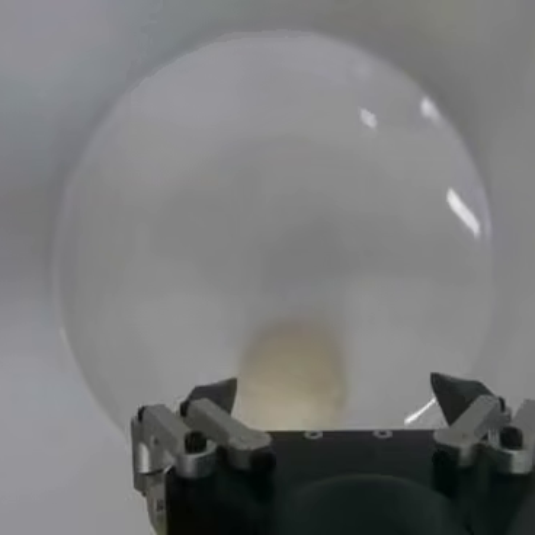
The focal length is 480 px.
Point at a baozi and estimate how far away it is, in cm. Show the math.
Pixel: (295, 374)
Opposite edges: (237, 377), (345, 377)
Apparent span = 345 − 237 = 108 px
Actual span ≈ 8.2 cm
Depth = focal length × actual span ÷ apparent span = 480 × 8.2 ÷ 108 = 36.4 cm
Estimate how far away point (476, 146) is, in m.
0.393
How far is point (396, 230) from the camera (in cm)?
37.1
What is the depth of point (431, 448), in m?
0.157
